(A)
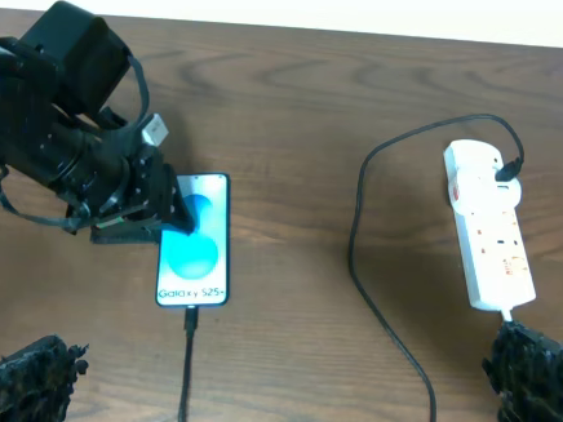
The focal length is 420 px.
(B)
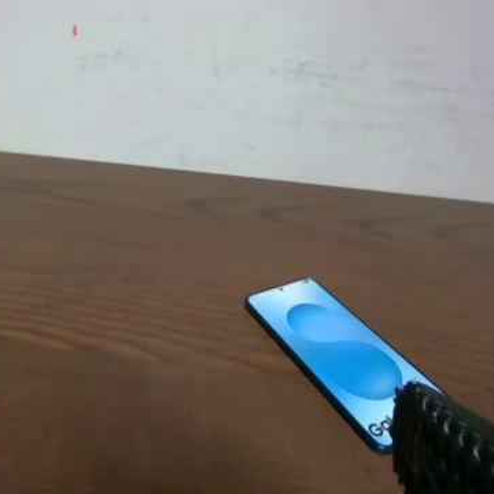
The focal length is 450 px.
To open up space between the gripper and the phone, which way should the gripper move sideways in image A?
right
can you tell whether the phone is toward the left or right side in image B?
right
